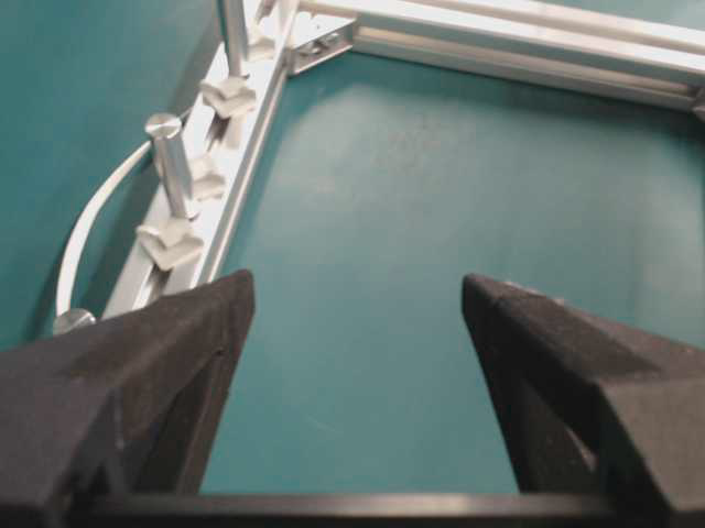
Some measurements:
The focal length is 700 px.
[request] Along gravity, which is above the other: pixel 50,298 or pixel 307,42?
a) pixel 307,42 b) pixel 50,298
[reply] a) pixel 307,42
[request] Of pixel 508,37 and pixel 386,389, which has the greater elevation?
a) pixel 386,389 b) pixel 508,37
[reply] b) pixel 508,37
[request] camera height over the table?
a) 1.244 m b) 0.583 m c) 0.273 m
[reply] c) 0.273 m
